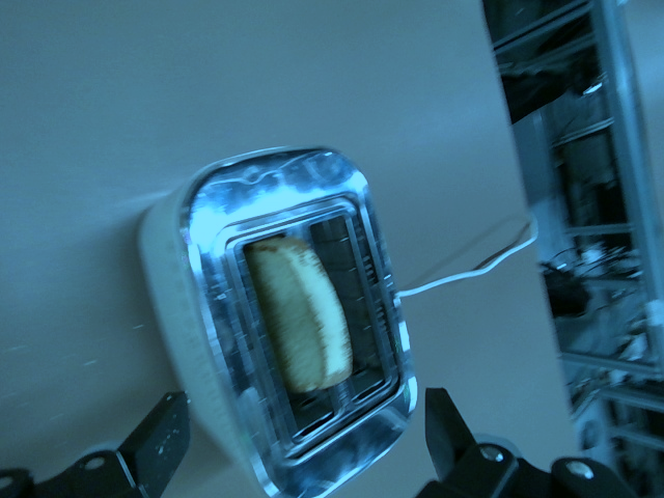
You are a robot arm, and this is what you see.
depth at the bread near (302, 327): 25 centimeters
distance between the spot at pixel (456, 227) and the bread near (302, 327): 46 centimeters
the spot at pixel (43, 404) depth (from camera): 34 centimeters
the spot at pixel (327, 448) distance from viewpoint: 28 centimeters
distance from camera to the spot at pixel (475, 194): 68 centimeters
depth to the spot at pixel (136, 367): 38 centimeters
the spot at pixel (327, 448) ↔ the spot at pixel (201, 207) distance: 19 centimeters
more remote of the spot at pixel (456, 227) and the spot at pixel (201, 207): the spot at pixel (456, 227)
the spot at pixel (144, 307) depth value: 38 centimeters
